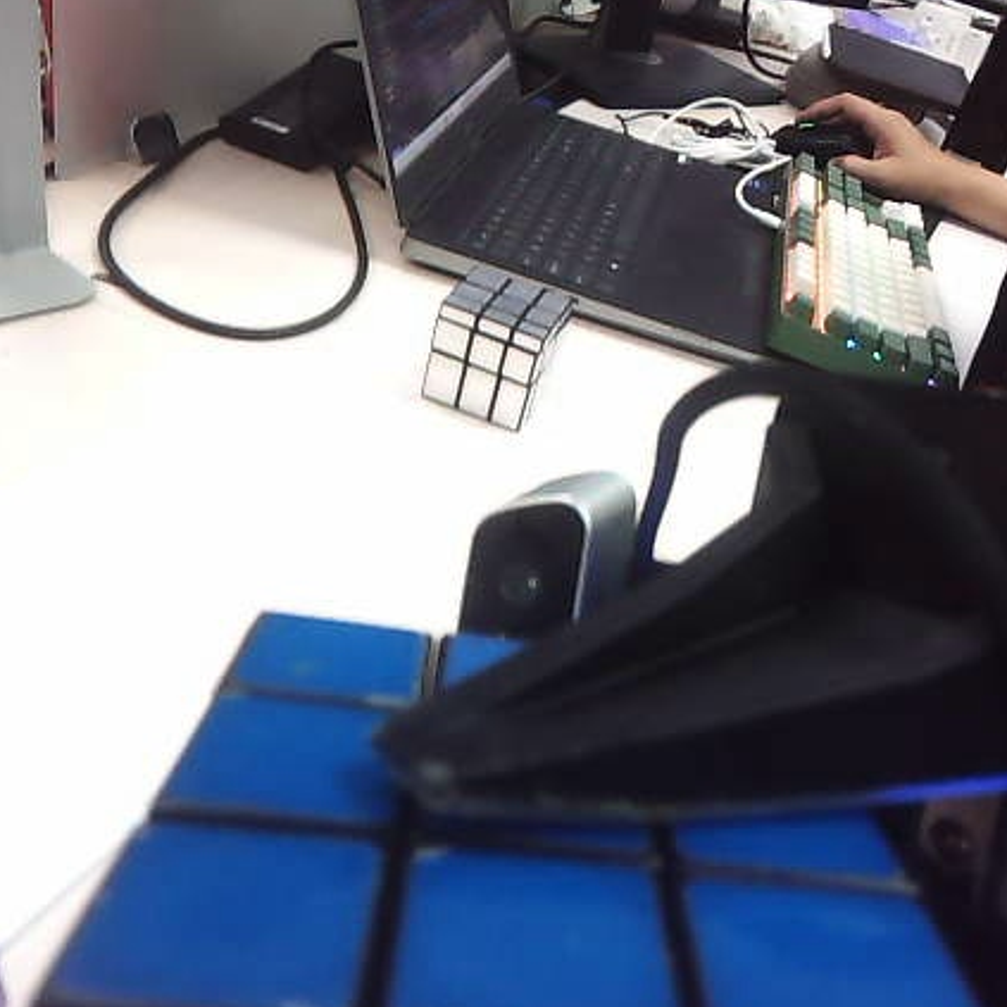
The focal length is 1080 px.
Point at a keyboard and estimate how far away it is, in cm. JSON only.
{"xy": [563, 224], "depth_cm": 76.7}
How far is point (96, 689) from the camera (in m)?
0.376
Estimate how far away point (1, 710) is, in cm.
36.1
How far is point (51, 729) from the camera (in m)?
0.359
